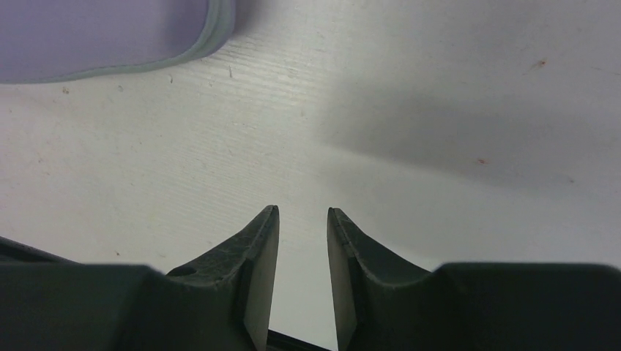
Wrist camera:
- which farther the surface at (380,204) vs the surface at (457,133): the surface at (380,204)
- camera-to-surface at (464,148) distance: 17.2 centimetres
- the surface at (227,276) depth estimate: 6.6 centimetres
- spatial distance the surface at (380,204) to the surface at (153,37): 16.7 centimetres
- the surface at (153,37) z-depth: 17.8 centimetres
